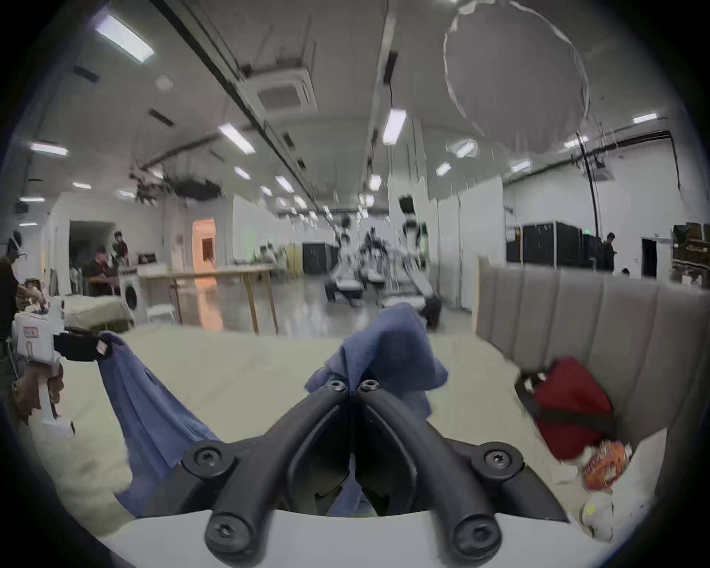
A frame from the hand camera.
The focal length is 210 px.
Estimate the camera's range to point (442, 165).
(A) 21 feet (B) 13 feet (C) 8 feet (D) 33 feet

A

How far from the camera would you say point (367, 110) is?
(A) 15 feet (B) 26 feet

A

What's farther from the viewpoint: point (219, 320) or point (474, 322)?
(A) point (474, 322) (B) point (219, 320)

B

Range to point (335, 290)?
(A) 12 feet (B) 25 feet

A

